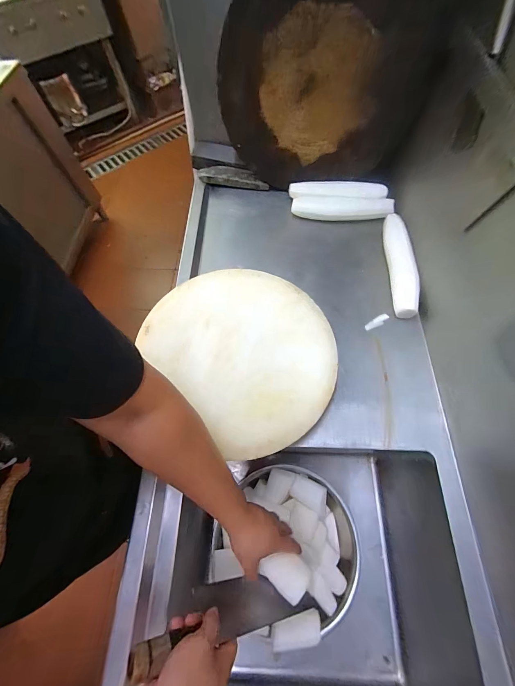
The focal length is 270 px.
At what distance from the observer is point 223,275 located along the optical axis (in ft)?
1.96

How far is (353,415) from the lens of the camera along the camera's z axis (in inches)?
19.95

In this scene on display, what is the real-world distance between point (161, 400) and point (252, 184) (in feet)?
2.35

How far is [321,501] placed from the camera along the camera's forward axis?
0.60m

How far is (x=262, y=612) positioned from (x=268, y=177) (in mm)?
961

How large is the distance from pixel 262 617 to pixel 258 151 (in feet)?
3.23

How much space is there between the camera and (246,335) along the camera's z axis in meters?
0.55

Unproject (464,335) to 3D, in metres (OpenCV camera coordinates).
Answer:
(0.383, -0.014, 0.489)

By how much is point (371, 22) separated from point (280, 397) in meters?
0.71

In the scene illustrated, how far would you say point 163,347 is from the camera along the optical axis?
52.0 cm

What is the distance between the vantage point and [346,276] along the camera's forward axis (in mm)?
645

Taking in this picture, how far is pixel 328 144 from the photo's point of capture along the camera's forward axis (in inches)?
26.71

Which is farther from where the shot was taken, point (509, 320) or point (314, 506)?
point (314, 506)

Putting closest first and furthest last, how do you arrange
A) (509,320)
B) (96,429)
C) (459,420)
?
(96,429)
(509,320)
(459,420)

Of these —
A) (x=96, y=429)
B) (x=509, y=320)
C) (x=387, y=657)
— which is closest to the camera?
(x=96, y=429)

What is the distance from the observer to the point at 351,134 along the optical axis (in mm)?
654

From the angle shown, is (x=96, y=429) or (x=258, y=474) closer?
(x=96, y=429)

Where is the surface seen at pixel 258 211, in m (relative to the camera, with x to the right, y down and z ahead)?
(0.004, -0.369, 0.746)

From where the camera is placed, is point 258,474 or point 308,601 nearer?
point 308,601

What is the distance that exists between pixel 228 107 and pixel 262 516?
2.884 ft

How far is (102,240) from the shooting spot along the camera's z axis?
1.85 metres

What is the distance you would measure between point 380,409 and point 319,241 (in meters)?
0.44

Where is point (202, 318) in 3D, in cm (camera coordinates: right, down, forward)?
(-11.7, -5.1, 55.7)
